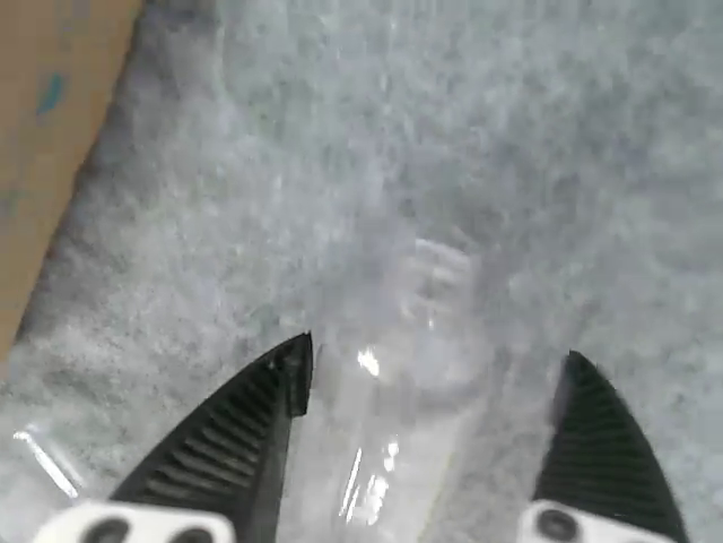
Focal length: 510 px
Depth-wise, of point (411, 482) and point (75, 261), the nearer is point (75, 261).
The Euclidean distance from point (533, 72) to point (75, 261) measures 127 mm.
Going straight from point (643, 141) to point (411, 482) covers 122 mm.
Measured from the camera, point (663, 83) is 117 mm away.
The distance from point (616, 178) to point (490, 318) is 48 mm.
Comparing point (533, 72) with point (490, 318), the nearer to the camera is point (533, 72).
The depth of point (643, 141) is 122 mm.
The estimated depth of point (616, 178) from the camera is 125 mm.
